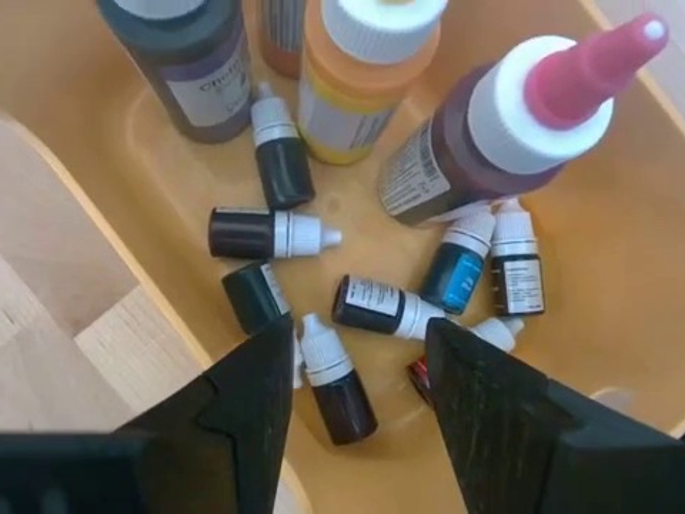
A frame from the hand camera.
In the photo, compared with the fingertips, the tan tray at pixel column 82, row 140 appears higher.
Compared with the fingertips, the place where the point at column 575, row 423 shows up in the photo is lower.
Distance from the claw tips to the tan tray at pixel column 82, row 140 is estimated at 12.6 centimetres.
